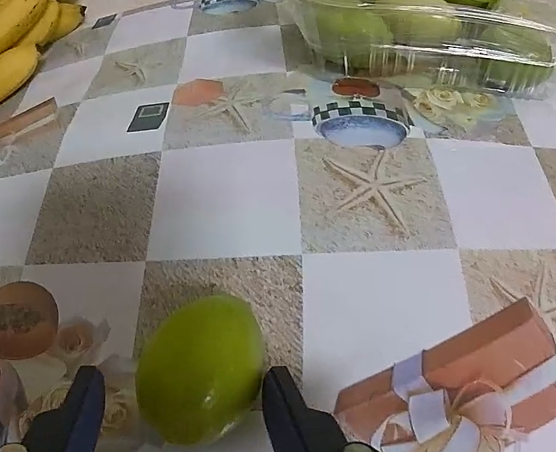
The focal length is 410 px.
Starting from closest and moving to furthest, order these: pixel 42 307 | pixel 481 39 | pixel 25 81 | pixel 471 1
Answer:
pixel 42 307 < pixel 481 39 < pixel 471 1 < pixel 25 81

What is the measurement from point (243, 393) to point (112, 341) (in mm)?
67

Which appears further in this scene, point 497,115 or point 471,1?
point 471,1

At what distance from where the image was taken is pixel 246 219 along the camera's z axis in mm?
175

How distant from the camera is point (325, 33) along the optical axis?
0.203 meters

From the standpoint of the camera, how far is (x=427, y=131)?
19.7 centimetres

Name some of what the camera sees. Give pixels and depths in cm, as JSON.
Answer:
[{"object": "green oval fruit", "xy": [197, 371], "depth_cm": 10.9}]

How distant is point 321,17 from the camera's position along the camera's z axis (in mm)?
196

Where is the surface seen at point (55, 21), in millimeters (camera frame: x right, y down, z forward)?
(-173, -181, 277)

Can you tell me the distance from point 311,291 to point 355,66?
0.138 metres

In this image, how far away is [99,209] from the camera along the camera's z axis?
0.186 metres

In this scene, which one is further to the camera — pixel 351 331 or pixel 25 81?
pixel 25 81

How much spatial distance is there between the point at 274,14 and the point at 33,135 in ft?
0.628

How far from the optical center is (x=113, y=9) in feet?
1.033

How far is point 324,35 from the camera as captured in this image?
20.4cm

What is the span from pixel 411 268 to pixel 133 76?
20.8cm

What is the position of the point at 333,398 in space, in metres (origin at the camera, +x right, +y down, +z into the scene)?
(0.022, 0.059, 0.133)

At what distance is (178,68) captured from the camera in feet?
0.807
